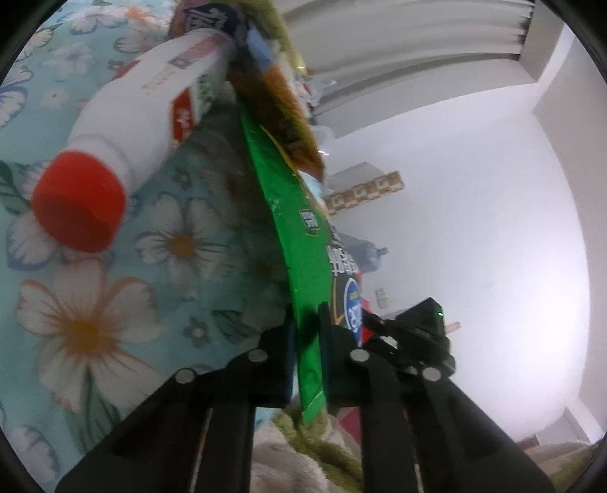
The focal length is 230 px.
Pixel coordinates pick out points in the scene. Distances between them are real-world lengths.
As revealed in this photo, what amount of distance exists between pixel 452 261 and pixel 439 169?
2.616 feet

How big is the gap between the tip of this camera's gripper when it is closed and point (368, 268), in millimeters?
1768

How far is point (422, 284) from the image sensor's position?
5.911 ft

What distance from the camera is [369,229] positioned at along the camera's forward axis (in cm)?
193.8

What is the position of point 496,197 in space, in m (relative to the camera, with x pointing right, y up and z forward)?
(1.665, 0.489, 1.475)

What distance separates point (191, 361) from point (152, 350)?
0.02m

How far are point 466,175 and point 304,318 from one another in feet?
7.03

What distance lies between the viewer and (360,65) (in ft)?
3.85

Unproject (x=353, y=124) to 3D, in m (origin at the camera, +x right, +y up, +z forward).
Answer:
(0.341, 0.897, 1.425)

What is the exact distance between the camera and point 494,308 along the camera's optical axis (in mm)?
1489

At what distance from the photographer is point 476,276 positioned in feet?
5.19

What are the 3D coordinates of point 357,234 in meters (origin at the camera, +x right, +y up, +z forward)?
(0.459, 0.166, 1.979)

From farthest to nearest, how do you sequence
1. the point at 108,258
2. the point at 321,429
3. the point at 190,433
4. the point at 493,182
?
the point at 493,182 → the point at 321,429 → the point at 108,258 → the point at 190,433

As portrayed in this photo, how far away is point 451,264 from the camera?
1689 millimetres

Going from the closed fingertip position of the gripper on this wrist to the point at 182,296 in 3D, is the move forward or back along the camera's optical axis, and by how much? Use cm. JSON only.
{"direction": "back", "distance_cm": 2.3}

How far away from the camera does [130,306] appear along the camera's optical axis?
3.16 inches

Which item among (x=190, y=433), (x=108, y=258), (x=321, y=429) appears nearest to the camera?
(x=190, y=433)

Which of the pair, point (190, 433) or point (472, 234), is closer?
point (190, 433)

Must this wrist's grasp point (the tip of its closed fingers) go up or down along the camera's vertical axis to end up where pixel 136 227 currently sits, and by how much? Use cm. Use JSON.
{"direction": "up", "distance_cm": 4.8}

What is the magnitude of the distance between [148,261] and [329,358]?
0.308 feet

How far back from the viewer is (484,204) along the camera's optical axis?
5.022 ft

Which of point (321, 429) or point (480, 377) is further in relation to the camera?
point (480, 377)

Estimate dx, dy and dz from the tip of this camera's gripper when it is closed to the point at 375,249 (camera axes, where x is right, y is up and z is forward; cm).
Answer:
(56.3, 7.3, 166.6)

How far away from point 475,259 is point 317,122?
1.67 m

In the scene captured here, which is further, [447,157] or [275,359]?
[447,157]

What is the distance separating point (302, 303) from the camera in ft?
0.39

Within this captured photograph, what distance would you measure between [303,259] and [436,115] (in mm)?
1838
